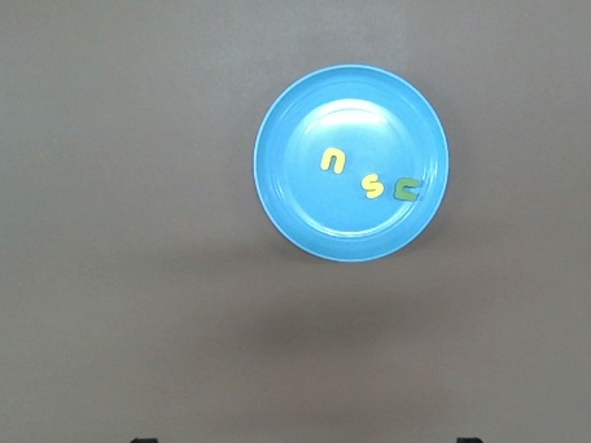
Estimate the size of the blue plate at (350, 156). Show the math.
Actual span ≈ 19.6 cm
Opposite edges: (351, 65), (351, 261)
Apparent span = 261 - 65 = 196 px
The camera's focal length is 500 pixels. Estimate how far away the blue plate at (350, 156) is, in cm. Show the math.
Distance from the camera = focal length * actual span / apparent span = 500 * 19.6 / 196 = 50.0 cm
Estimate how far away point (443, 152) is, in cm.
50.7
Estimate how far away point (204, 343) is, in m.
0.57
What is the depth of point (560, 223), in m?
0.56
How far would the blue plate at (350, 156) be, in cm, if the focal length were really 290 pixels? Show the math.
Distance from the camera = focal length * actual span / apparent span = 290 * 19.6 / 196 = 29.0 cm
